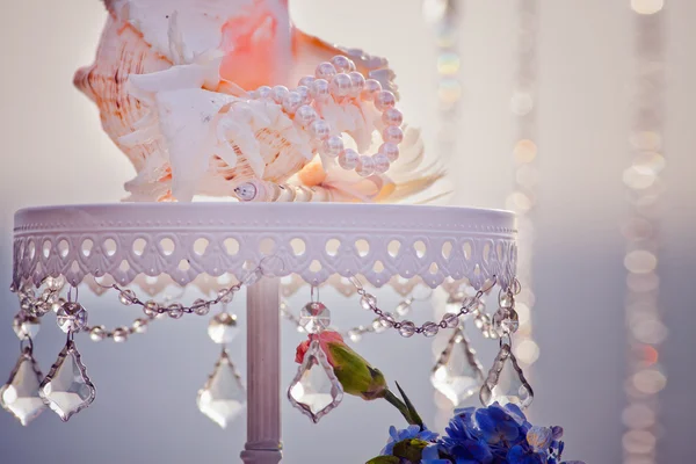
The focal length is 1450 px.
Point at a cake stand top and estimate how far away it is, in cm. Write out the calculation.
Position in the image: (263, 241)
Opposite edges: (16, 241), (514, 241)
Span in the image = 514 - 16 = 498 px
Physical span ≈ 24.4 cm
Depth = focal length · physical span / span in the image = 1450 · 24.4 / 498 = 71.0 cm
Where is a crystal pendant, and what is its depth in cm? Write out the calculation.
Position in the image: (316, 385)
Opposite edges: (314, 340), (316, 422)
Span in the image = √((316 - 314)² + (422 - 340)²) = 82 px
Physical span ≈ 4.0 cm
Depth = focal length · physical span / span in the image = 1450 · 4.0 / 82 = 70.7 cm
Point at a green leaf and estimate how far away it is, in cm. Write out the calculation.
Position in the image: (411, 408)
Opposite edges: (396, 382), (422, 429)
Span in the image = √((422 - 396)² + (429 - 382)²) = 54 px
Physical span ≈ 2.7 cm
Depth = focal length · physical span / span in the image = 1450 · 2.7 / 54 = 72.5 cm
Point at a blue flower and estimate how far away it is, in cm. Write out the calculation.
Position in the image: (405, 436)
Opposite edges: (386, 442), (434, 432)
Span in the image = √((434 - 386)² + (442 - 432)²) = 49 px
Physical span ≈ 2.3 cm
Depth = focal length · physical span / span in the image = 1450 · 2.3 / 49 = 68.1 cm
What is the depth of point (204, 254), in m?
0.699
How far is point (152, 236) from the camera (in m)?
0.707
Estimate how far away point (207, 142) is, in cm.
73.5
